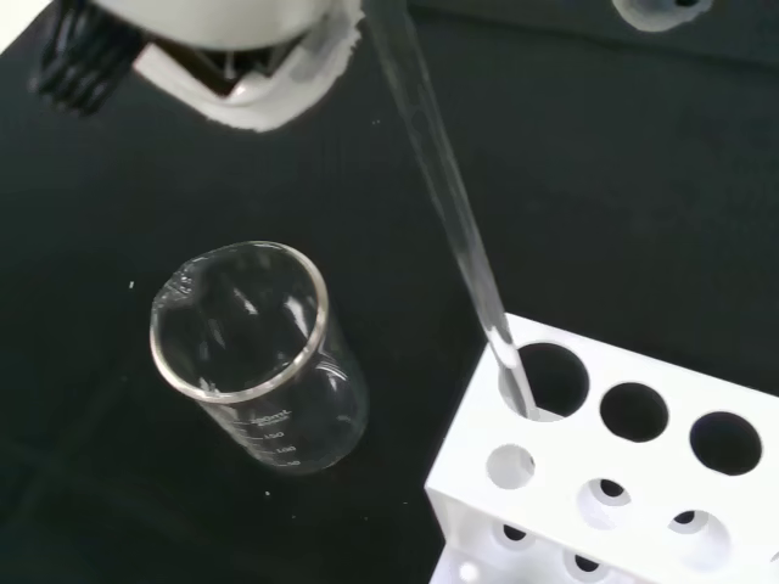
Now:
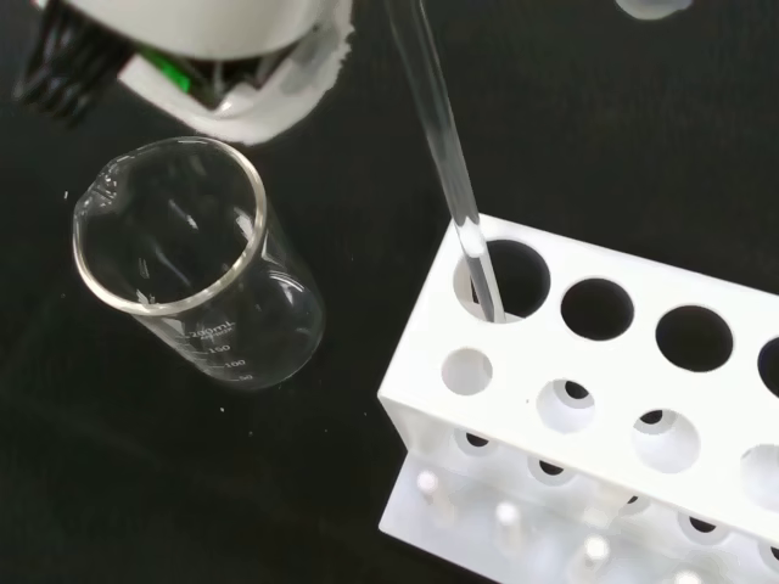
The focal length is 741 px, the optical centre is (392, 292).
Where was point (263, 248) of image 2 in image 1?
[321, 344]
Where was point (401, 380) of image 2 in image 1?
[448, 473]
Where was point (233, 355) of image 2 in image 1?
[284, 442]
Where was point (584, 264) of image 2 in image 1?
[622, 369]
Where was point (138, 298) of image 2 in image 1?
[200, 385]
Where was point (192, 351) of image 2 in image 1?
[246, 436]
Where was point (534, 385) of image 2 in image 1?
[575, 482]
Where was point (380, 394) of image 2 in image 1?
[427, 485]
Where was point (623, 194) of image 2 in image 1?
[655, 299]
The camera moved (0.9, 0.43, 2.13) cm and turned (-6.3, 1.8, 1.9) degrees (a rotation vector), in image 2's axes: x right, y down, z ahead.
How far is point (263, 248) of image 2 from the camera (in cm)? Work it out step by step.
In image 1: (321, 344)
Lens distortion: small
Corrected for the turn = (321, 344) rotated by (6.3, -1.8, -1.9) degrees = (298, 265)
Parallax in x = 298 - 263 = 35 px
Pixels from centre = 298 - 392 = -94 px
Depth = (focal length · move right - pixels from centre · move ahead) / parallax = (741 · 0.9 - (-94) · 2.13) / 35 = (666.9 - (-200.22)) / 35 = 867.12 / 35 = 24.8 cm
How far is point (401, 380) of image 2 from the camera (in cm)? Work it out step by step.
In image 1: (448, 473)
Lens distortion: small
Corrected for the turn = (448, 473) rotated by (6.3, -1.8, -1.9) degrees = (428, 387)
Parallax in x = 428 - 401 = 27 px
Pixels from centre = 428 - 392 = 36 px
Depth = (focal length · move right - pixels from centre · move ahead) / parallax = (741 · 0.9 - 36 · 2.13) / 27 = (666.9 - 76.68) / 27 = 590.22 / 27 = 21.9 cm
